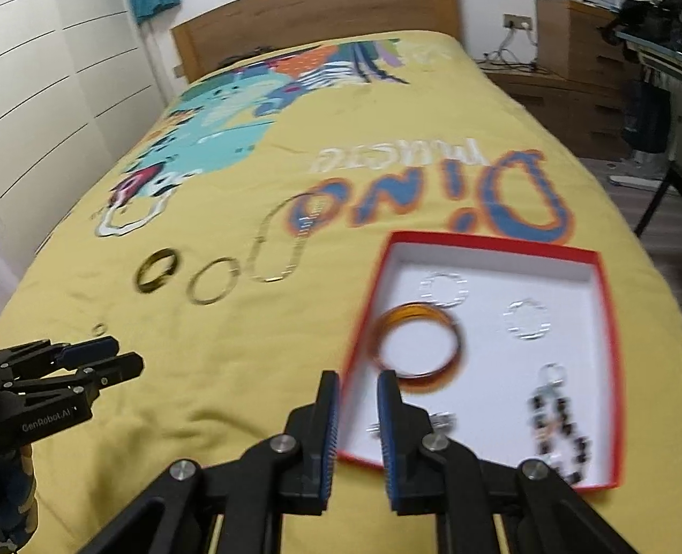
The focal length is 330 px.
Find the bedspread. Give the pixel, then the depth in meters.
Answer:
(416, 110), 0.647 meters

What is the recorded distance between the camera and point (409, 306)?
0.279 meters

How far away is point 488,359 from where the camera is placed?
23.7 centimetres

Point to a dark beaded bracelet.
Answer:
(558, 426)

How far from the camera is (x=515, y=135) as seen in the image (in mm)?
492

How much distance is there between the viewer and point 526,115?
0.589 m

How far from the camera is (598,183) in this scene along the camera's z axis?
0.401 meters

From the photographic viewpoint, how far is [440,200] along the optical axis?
0.370 metres

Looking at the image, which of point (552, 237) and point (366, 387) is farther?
point (552, 237)

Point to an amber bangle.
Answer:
(419,348)

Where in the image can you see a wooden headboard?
[320,2]

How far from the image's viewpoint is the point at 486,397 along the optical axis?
0.715 feet

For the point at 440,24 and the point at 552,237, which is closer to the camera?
the point at 552,237

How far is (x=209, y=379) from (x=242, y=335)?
0.054 meters

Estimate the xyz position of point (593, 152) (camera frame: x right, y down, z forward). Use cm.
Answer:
(130.5, -67.8, 125.6)

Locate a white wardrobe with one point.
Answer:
(30, 83)

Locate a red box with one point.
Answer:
(491, 245)

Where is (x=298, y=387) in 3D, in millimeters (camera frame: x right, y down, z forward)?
(-35, 88, 253)

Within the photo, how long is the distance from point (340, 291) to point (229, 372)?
0.425 feet

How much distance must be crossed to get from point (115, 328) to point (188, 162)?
18.77 inches

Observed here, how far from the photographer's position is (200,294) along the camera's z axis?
355 millimetres

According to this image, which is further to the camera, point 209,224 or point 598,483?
point 209,224

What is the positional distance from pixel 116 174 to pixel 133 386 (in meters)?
0.919
